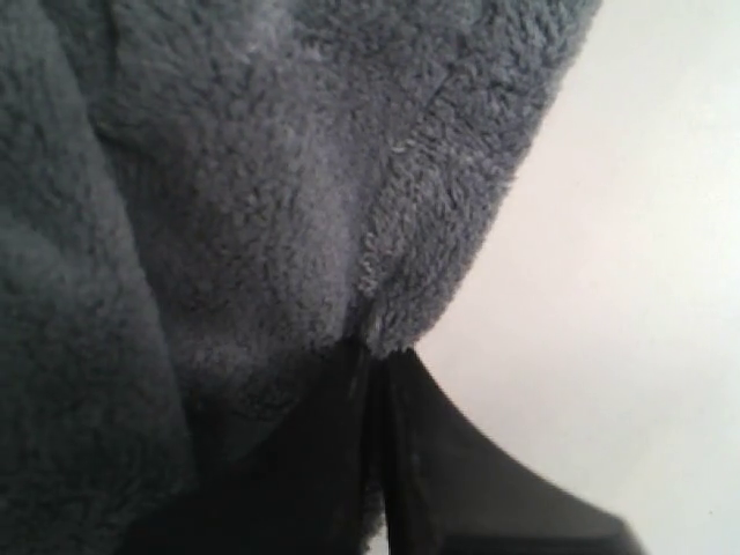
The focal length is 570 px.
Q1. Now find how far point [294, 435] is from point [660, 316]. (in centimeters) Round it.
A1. Around 8cm.

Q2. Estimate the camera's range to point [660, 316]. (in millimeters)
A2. Around 116mm.

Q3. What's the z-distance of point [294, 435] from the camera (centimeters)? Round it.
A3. Around 8cm.

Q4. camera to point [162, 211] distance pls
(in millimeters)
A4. Around 93mm.

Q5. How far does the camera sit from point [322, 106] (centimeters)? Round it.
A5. Around 9cm.

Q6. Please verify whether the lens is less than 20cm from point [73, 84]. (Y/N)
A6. Y.

